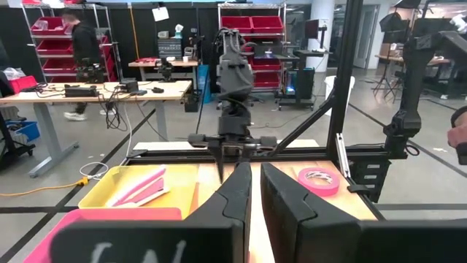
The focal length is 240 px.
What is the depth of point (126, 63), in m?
4.197
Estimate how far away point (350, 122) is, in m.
3.406
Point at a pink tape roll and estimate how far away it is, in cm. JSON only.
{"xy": [323, 190], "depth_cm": 66.3}
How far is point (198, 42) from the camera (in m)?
3.913
